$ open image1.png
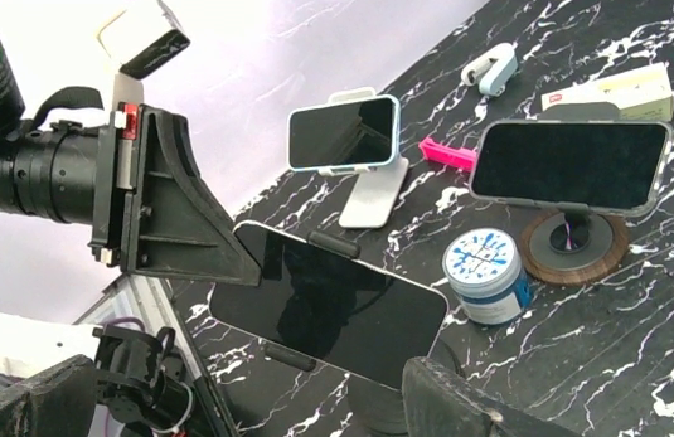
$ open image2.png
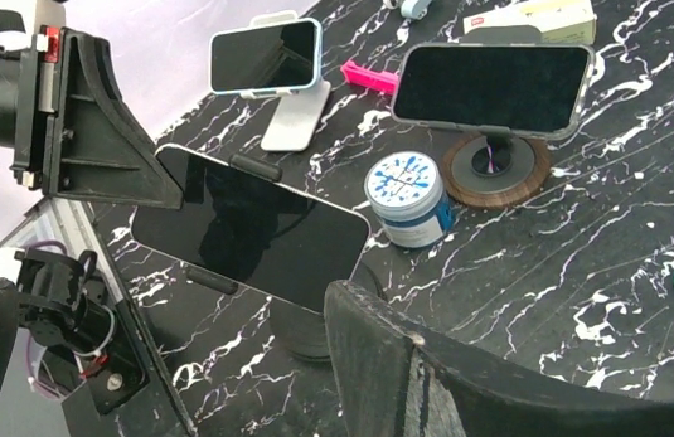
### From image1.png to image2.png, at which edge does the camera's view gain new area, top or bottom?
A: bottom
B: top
A: bottom

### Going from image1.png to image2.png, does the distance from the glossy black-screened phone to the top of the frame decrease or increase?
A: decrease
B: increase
A: decrease

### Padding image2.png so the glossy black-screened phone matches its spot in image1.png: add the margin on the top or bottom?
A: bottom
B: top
B: top

